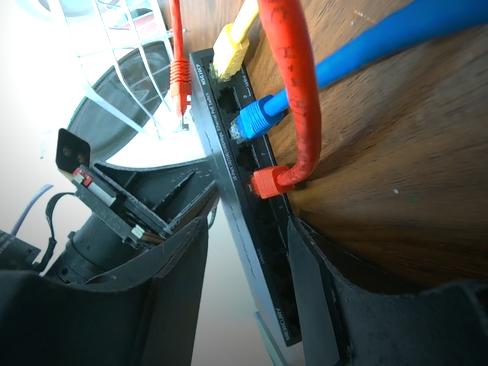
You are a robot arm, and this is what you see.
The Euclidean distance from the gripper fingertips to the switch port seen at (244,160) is 32 mm.
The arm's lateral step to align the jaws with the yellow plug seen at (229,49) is 7 mm left.
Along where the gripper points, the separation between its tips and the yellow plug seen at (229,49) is 37 mm.
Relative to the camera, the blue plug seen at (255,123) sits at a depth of 126 mm.
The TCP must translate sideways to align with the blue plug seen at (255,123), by 4 mm right.
